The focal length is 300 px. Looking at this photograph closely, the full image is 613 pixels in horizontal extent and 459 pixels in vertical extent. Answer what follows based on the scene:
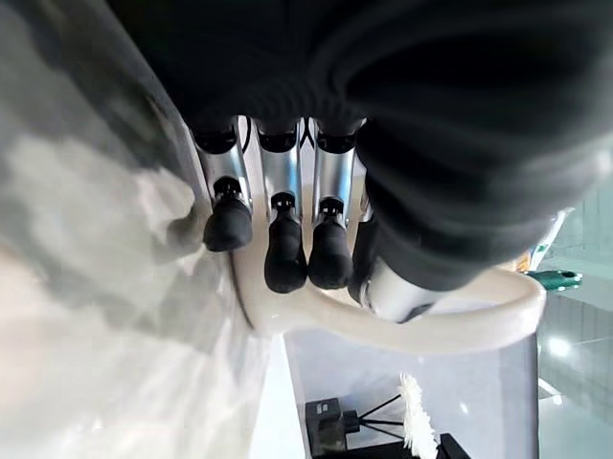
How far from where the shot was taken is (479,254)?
0.068m

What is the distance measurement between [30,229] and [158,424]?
2.48 inches

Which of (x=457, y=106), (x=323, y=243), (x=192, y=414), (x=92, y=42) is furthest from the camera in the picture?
(x=323, y=243)

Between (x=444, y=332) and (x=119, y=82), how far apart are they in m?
0.154

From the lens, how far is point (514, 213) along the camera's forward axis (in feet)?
0.190

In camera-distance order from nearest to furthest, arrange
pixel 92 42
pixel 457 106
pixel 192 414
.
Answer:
pixel 457 106 → pixel 92 42 → pixel 192 414

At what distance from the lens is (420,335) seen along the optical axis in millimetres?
140

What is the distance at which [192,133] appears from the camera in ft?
0.326

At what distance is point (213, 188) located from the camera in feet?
0.405

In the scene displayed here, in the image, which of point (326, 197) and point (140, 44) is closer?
point (140, 44)

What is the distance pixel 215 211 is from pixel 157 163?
0.028 m

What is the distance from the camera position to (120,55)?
0.265 ft

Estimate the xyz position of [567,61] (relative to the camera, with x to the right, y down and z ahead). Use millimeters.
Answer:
(31, -23, 35)

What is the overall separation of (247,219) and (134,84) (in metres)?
0.058

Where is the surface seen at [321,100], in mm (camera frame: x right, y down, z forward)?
(2, -34, 69)

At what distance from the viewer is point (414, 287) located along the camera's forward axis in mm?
86

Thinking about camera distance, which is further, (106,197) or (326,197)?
(326,197)

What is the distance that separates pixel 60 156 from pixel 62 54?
0.074 feet

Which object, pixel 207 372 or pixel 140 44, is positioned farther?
pixel 207 372

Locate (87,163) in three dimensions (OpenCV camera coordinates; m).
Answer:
(-0.050, -0.019, 0.067)

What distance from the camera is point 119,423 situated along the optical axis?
0.069 meters

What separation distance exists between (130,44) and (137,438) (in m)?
0.107

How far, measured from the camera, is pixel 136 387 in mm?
75
